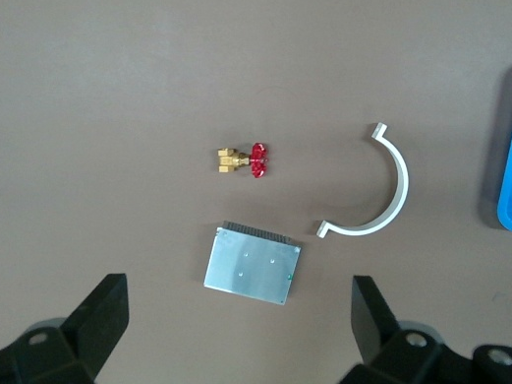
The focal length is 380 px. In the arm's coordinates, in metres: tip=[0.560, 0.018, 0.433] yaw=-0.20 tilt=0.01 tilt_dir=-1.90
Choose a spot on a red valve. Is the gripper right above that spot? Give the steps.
Red valve: at (258, 160)
Where the gripper would land: (257, 168)
Error right in the image ≈ 0.003 m
Error up in the image ≈ 0.013 m
Image right, in the arm's axes = (cos(yaw), sin(yaw)) = (cos(-0.20), sin(-0.20)) = (0.980, -0.199)
Image up, in the arm's axes = (-sin(yaw), cos(yaw)) = (0.199, 0.980)
Move = error right × image right + error up × image up = 0.003 × (0.980, -0.199) + 0.013 × (0.199, 0.980) = (0.006, 0.012) m
Target = tip + move = (0.560, 0.018) + (0.006, 0.012) = (0.566, 0.030) m
Length of the move = √(0.006² + 0.012²) = 0.013 m
Lined up (within 0.02 m)? 0.013 < 0.02, so yes
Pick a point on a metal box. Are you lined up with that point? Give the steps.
Metal box: at (253, 261)
Where the gripper would land: (257, 168)
Error right in the image ≈ -0.010 m
Error up in the image ≈ -0.144 m
Image right, in the arm's axes = (cos(yaw), sin(yaw)) = (cos(-0.20), sin(-0.20)) = (0.980, -0.199)
Image up, in the arm's axes = (-sin(yaw), cos(yaw)) = (0.199, 0.980)
Move = error right × image right + error up × image up = -0.010 × (0.980, -0.199) + (-0.144) × (0.199, 0.980) = (-0.038, -0.139) m
Target = tip + move = (0.560, 0.018) + (-0.038, -0.139) = (0.522, -0.121) m
Length of the move = √((-0.038)² + (-0.139)²) = 0.144 m
Lined up (within 0.02 m)? 0.144 ≥ 0.02, so no
